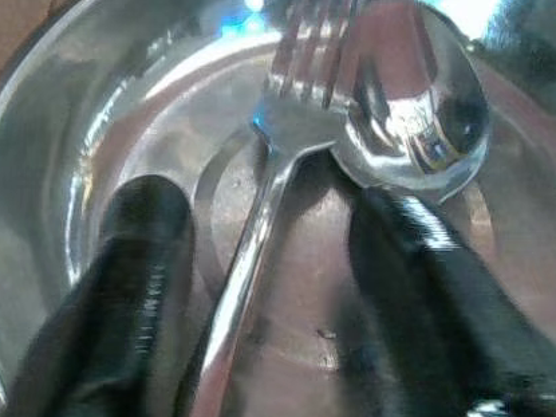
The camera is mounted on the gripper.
Prompt: Could you estimate how far the point at (401, 67) is from the camera (centimeters)? A rough figure will do. Use a full sentence.
Response: The point at (401, 67) sits 15 cm from the camera.

Prompt: Estimate depth: the point at (233, 63). Use centimeters. A rough figure will do. Use a full sentence.
Response: The point at (233, 63) appears at a camera distance of 17 cm.

Prompt: Estimate how far the point at (233, 63) lies from the point at (375, 106) in the physical scene. Use centimeters. A rough figure will do. Use a full sentence.
Response: Measured point to point, the point at (375, 106) and the point at (233, 63) are 5 cm apart.

Prompt: Tell me the distance from the camera to the point at (314, 36). Use centimeters. A rough figure will do. Use a full sentence.
Response: The distance between the lens and the point at (314, 36) is 16 cm.

Prompt: How long would a straight line from the point at (101, 73) to the point at (401, 67) be (centimeters)? A rough figure will do. Use a full sentence.
Response: The distance from the point at (101, 73) to the point at (401, 67) is 8 cm.

Prompt: camera to the point at (474, 219) distance pls
Use centimeters. A rough figure will do. Use a full sentence.
Response: The depth of the point at (474, 219) is 14 cm.

